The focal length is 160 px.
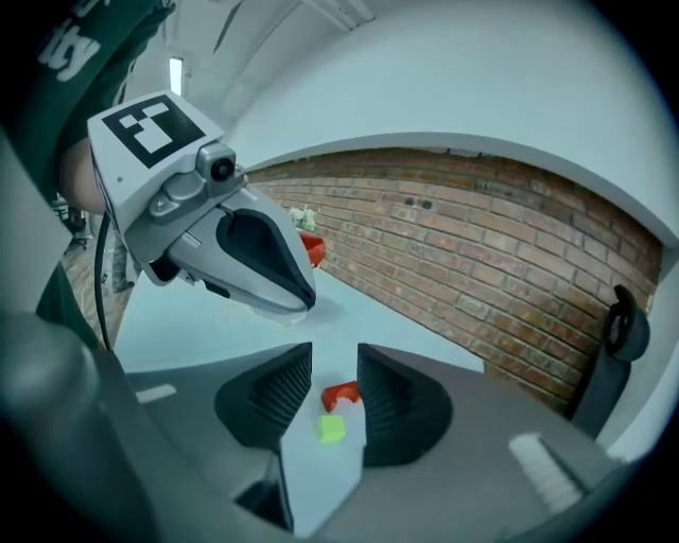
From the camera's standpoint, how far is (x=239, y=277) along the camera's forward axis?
3.61 inches

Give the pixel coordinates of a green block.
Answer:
(333, 428)

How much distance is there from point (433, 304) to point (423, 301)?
0.04 metres

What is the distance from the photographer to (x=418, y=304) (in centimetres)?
57.1

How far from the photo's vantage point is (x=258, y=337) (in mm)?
315

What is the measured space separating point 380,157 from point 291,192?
730mm

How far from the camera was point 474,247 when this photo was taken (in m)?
0.44

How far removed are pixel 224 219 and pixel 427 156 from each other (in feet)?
2.44

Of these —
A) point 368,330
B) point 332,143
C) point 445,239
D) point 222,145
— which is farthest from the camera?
point 332,143

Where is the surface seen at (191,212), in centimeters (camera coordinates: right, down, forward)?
(-9.5, -3.6, 8.1)

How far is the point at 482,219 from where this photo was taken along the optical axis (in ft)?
1.38

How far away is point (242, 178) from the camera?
11.0 centimetres

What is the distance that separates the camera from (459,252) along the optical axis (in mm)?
476

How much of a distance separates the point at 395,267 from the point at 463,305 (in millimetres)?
293

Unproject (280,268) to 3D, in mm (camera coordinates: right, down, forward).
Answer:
(-44, 1, 122)

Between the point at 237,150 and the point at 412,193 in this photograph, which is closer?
the point at 412,193

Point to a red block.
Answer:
(338, 392)

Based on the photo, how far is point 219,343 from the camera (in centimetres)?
26.1
